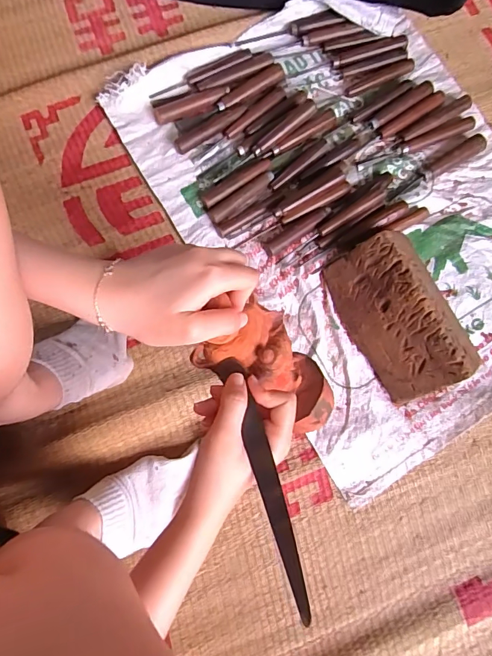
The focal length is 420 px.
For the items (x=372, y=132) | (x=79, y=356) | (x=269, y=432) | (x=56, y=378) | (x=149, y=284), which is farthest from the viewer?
(x=372, y=132)

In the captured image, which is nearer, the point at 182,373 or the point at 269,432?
the point at 269,432

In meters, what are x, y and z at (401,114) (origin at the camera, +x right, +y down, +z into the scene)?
(0.228, -0.312, 0.618)

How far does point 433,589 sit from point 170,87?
2.540ft

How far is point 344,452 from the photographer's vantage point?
0.532 metres

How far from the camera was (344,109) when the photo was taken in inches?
24.96

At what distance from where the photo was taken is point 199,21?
26.04 inches

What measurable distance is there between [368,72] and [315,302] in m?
0.371

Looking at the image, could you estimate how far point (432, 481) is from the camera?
0.534 meters

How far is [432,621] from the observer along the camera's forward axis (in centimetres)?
49.2

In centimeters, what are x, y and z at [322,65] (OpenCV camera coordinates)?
(11.6, -39.8, 64.7)

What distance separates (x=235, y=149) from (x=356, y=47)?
24.6cm

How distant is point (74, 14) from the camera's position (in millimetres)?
662

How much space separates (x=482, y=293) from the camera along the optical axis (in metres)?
0.573

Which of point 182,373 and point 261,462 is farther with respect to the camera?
point 182,373

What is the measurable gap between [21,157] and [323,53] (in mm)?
478

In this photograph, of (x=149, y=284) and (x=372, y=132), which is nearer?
(x=149, y=284)

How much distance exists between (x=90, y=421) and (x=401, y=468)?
40.1 cm

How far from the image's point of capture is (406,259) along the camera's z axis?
1.759ft

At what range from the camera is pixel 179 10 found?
0.671m

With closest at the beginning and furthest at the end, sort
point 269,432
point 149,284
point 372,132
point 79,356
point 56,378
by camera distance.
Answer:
point 149,284, point 269,432, point 56,378, point 79,356, point 372,132

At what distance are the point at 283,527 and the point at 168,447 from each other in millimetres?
267

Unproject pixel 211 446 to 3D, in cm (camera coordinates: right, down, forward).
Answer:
(-2.6, 9.2, 32.1)
